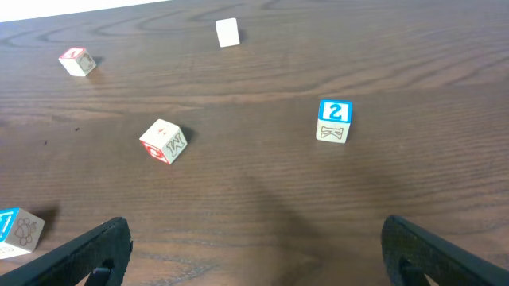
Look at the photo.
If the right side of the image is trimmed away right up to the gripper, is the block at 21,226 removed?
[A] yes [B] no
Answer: B
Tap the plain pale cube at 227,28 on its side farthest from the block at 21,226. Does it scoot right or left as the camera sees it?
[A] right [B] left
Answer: B
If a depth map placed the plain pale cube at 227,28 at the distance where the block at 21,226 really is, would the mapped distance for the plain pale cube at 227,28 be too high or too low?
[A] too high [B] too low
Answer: B
